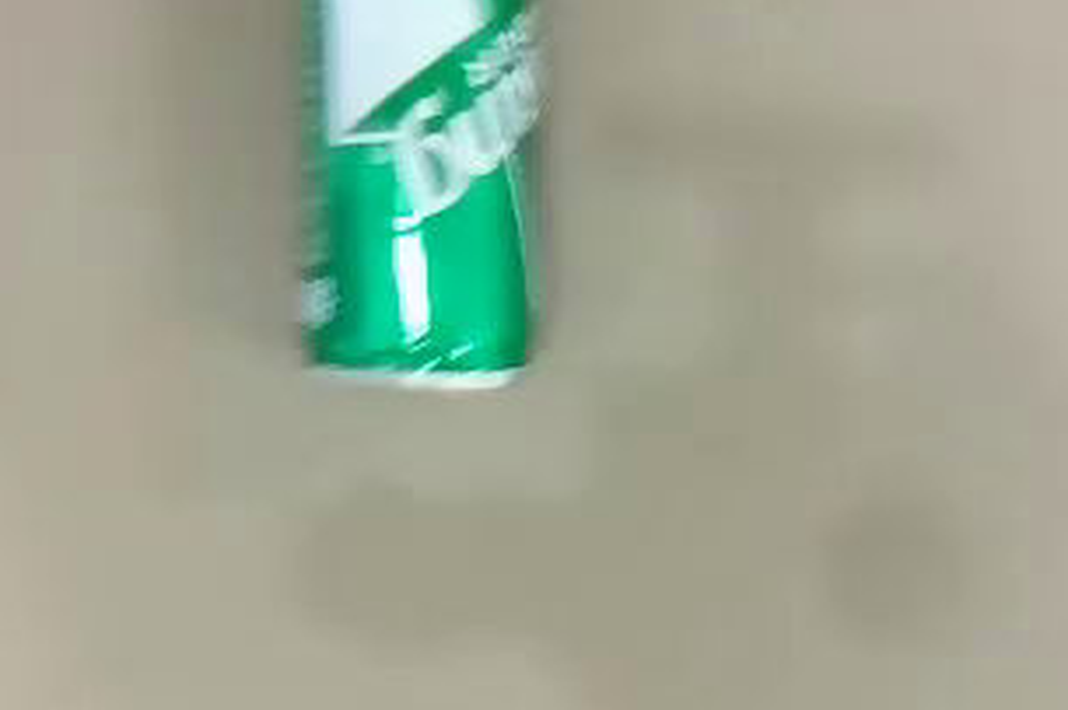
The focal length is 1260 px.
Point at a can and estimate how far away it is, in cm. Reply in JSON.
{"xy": [421, 61], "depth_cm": 24.1}
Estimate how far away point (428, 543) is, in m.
0.308
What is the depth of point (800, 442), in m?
0.299
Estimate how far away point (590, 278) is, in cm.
29.6
